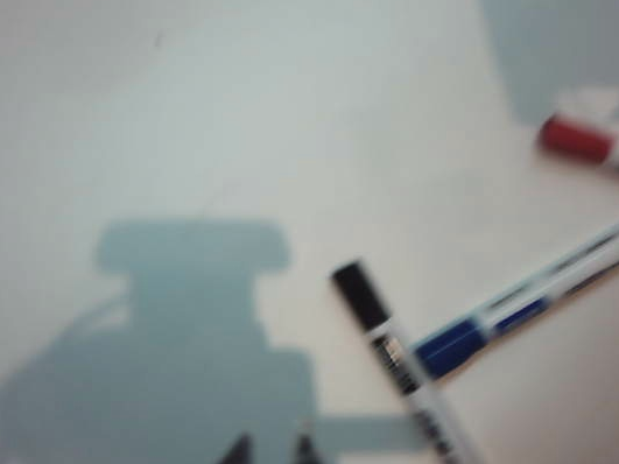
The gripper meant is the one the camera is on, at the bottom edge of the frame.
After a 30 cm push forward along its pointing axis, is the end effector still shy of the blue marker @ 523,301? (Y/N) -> N
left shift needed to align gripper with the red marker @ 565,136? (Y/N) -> N
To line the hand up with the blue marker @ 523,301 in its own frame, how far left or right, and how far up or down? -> Go 9.8 cm to the right and 6.0 cm down.
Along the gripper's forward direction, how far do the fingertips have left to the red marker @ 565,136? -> Looks like 18.8 cm.
